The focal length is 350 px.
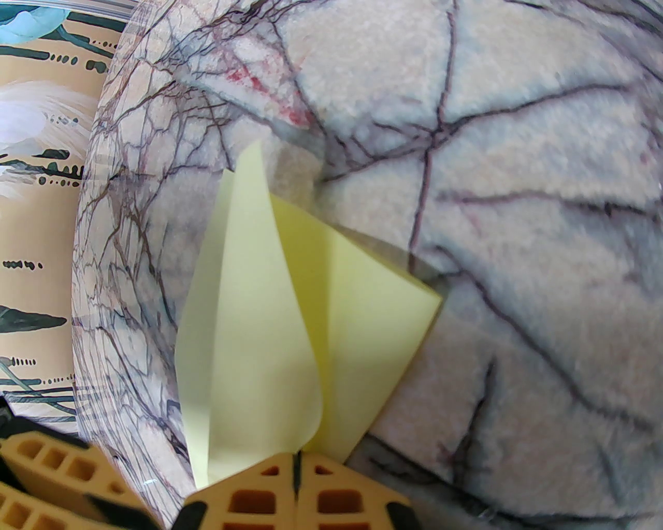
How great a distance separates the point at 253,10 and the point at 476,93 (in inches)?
4.78

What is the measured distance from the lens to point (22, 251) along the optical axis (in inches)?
17.24

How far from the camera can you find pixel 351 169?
0.088m

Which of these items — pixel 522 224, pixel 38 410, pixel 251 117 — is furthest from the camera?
pixel 38 410

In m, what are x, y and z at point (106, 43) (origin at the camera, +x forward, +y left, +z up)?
(0.433, 0.342, 0.398)

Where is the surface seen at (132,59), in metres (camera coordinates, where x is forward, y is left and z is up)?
(0.288, 0.181, 0.226)

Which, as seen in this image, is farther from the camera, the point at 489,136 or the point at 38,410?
the point at 38,410

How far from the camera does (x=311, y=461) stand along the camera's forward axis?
78 mm

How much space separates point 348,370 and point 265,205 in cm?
5.1

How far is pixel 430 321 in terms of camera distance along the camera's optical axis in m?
0.070

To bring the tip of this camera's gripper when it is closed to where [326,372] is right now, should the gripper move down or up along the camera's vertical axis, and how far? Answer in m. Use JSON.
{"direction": "up", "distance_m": 0.022}

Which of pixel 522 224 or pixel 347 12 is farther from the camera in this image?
pixel 347 12

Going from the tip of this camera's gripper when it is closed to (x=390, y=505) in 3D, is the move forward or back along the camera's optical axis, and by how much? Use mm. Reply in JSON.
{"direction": "back", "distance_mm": 32}

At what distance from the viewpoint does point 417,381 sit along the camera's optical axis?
73 mm

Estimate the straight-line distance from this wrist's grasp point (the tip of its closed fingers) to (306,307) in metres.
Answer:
0.039

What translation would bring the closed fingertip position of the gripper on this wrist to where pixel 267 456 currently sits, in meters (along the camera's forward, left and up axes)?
(0.011, 0.013, -0.013)

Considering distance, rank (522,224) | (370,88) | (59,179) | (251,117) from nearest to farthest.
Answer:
1. (522,224)
2. (370,88)
3. (251,117)
4. (59,179)

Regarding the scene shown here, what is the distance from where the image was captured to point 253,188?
10.2 cm

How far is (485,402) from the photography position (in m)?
0.061

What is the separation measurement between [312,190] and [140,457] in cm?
25.1

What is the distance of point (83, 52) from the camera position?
1.348ft

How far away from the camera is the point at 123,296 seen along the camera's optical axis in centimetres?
22.9

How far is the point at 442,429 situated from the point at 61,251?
2.034ft

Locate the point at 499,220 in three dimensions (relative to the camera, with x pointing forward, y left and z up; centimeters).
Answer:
(6.1, -4.0, 1.0)

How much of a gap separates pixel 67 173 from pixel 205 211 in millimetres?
499

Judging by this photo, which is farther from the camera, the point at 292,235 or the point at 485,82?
the point at 292,235

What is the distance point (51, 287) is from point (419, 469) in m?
0.628
